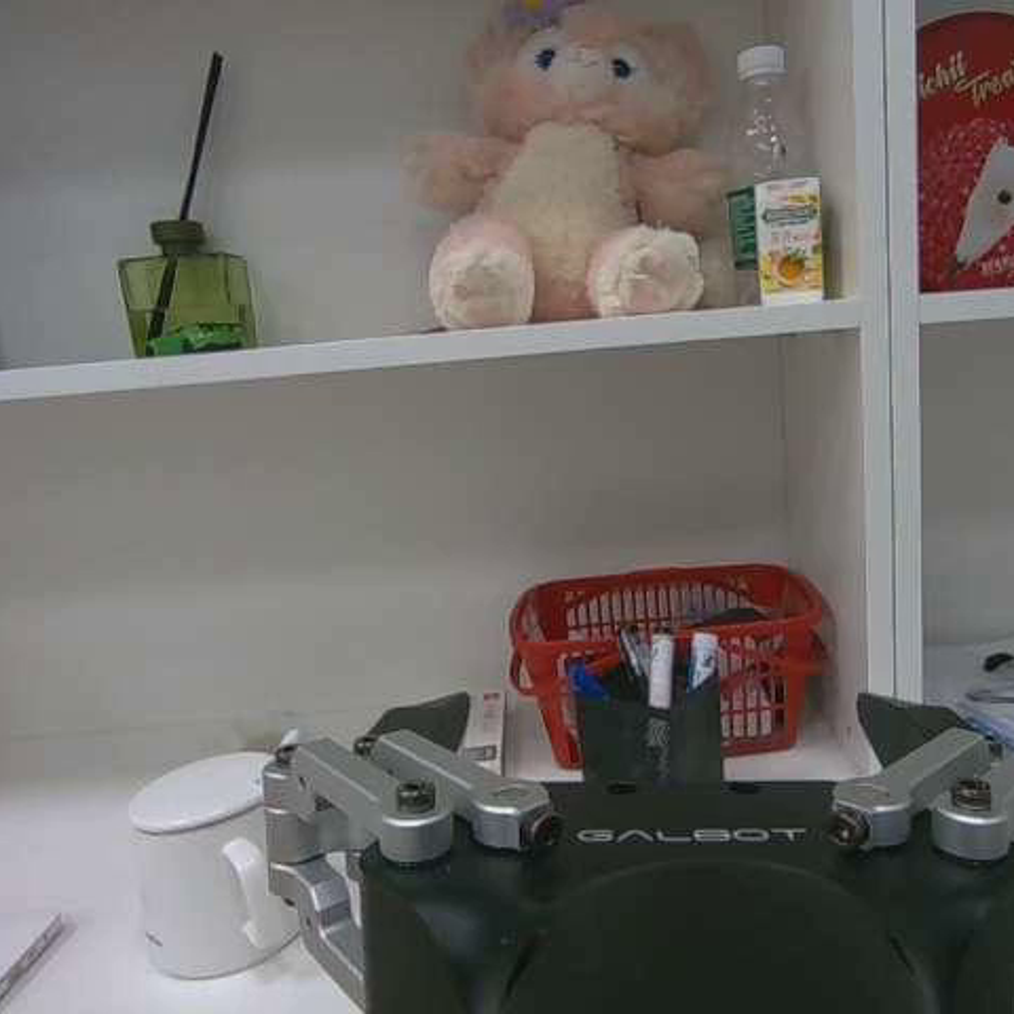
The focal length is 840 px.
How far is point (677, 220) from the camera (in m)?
0.638
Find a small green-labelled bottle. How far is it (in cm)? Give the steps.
Location: (189, 296)
Endpoints: (123, 293), (247, 279)
Apparent span = sqrt((247 - 123)^2 + (293 - 279)^2) = 125 px
Actual span: about 10.0 cm
Depth = focal length * actual span / apparent span = 840 * 10.0 / 125 = 67.2 cm
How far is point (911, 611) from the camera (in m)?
0.564
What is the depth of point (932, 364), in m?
0.766
